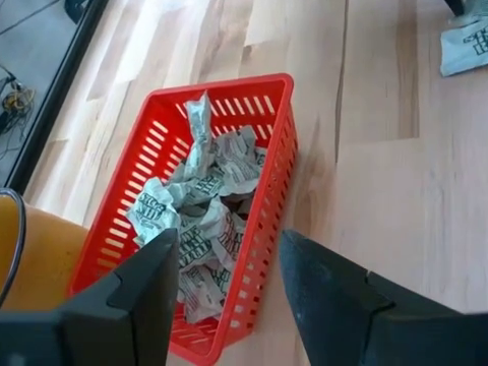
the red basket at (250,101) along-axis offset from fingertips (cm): 11.2
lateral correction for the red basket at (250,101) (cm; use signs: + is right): 2.1
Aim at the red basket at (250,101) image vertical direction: up
